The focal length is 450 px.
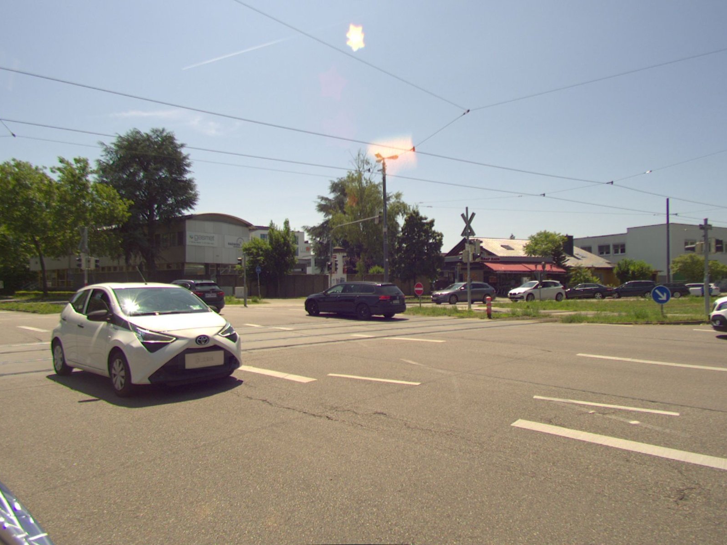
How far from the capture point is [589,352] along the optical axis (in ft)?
28.3

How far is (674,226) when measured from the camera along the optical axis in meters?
63.1

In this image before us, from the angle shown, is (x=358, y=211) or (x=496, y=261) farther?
(x=496, y=261)

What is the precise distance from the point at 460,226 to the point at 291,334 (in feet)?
44.4

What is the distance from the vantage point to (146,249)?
4547 centimetres

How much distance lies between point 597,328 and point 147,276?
47891 millimetres

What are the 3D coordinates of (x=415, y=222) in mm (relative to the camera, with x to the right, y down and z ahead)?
(4928, -4553, 42651)

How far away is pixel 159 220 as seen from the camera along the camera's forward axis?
154ft

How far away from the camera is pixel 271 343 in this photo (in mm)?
11062

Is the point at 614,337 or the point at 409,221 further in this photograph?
the point at 409,221

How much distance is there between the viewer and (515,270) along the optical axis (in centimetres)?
4719

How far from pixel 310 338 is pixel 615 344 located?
7.18 metres

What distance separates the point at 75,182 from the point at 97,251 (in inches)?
243

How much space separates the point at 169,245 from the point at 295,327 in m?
38.5

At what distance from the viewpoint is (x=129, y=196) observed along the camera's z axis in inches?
1808

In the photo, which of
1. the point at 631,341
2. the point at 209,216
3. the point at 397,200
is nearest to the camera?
the point at 631,341

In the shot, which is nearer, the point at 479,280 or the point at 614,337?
the point at 614,337

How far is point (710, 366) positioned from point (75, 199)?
44839 millimetres

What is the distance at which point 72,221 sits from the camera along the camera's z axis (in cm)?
3858

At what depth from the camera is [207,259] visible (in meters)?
53.0

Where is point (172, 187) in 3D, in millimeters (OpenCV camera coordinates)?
(-21062, -9121, 49876)

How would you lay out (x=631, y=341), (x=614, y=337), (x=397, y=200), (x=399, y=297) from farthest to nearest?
1. (x=397, y=200)
2. (x=399, y=297)
3. (x=614, y=337)
4. (x=631, y=341)

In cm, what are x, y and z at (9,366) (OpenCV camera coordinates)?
(-643, 166, 819)
